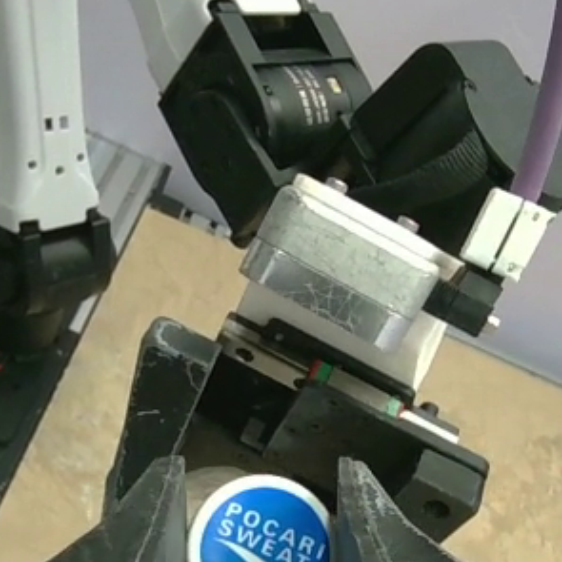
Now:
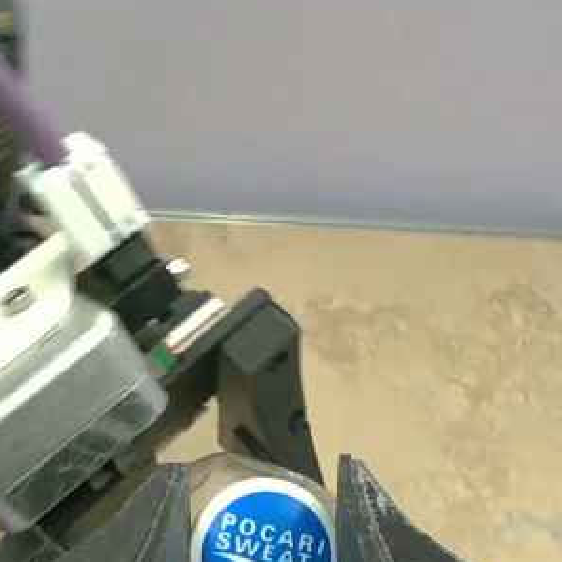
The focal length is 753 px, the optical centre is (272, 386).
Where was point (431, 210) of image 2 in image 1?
[507, 342]
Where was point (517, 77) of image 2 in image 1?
out of view
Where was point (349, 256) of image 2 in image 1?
hidden
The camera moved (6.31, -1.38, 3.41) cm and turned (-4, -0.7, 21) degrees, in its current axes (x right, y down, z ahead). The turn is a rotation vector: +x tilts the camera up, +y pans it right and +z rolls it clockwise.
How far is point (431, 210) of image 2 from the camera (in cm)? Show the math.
Same point in image 1: (507, 342)
Lens distortion: small
With the camera's turn undone = (507, 342) rotated by (4, 0.7, -21) degrees = (478, 205)
Parallax in x = 478 - 431 = 47 px
Pixels from centre = 478 - 272 = 206 px
Depth = (focal length * move right - pixels from centre * move ahead) / parallax = (753 * 6.31 - 206 * 3.41) / 47 = (4751.43 - 702.46) / 47 = 4048.97 / 47 = 86.1 cm
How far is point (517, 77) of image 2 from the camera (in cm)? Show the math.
Same point in image 1: out of view, so can't triangulate
Depth ~ 73.5 cm
